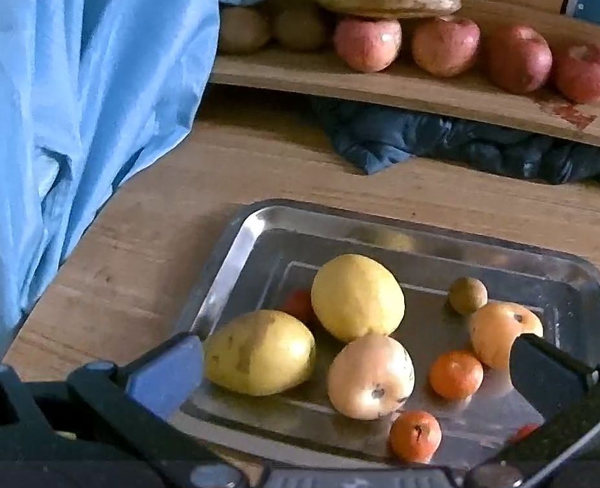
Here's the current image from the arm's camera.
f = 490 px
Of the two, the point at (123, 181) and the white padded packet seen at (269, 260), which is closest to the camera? I'd need a view that shows the white padded packet, and this one doesn't.
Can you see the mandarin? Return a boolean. true
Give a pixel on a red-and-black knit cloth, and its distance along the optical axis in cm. This photo doesn't show any red-and-black knit cloth.
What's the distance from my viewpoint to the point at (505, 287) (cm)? 34.4 centimetres
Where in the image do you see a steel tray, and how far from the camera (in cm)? (248, 243), 38.0 centimetres
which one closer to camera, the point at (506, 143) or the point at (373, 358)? the point at (373, 358)
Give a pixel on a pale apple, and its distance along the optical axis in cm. (371, 376), 25.9 centimetres
